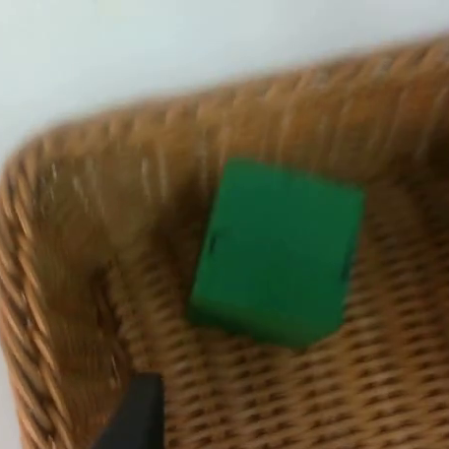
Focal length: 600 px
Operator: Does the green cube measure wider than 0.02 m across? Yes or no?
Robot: Yes.
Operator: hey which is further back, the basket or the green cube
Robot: The basket.
